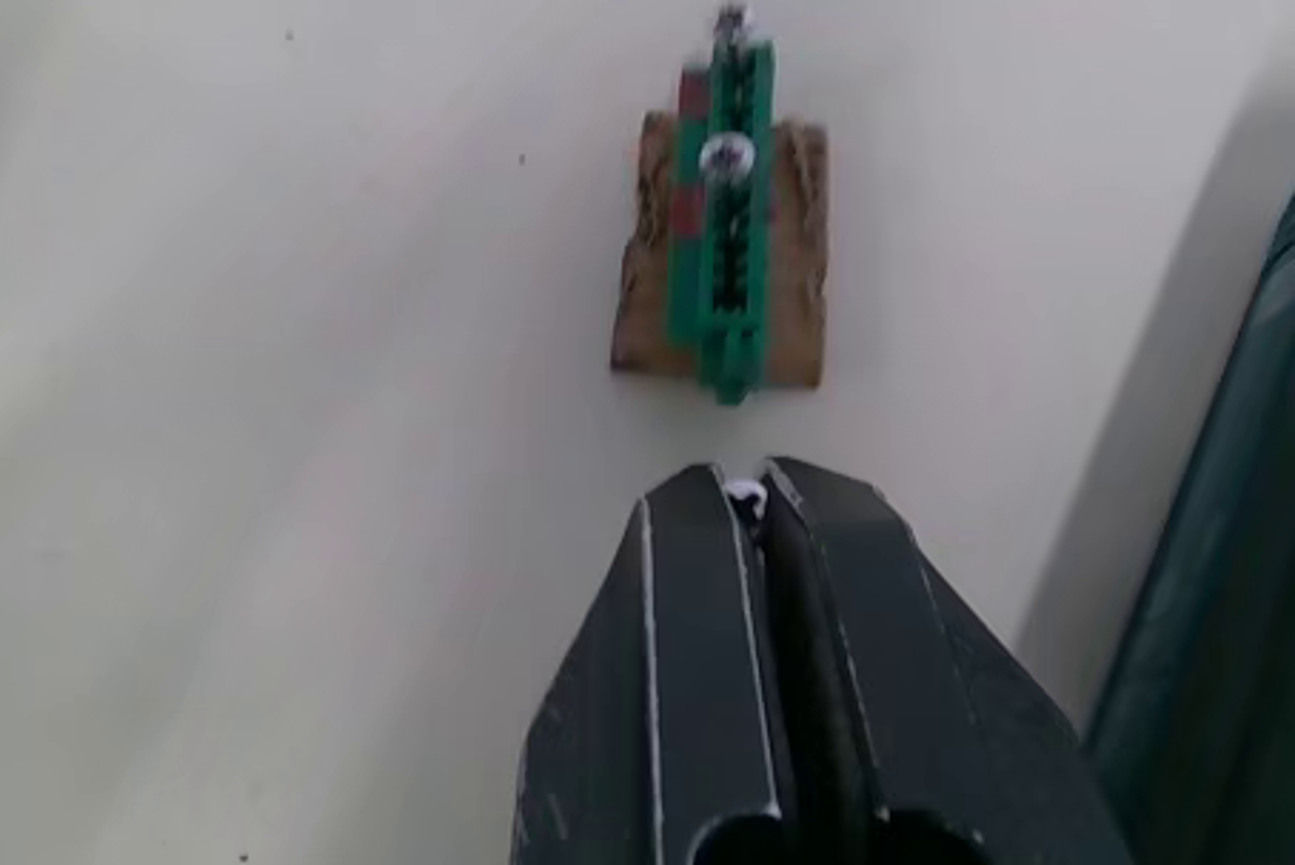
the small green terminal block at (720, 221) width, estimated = 0.013m
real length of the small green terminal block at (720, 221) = 0.052m
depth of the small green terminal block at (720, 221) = 0.141m
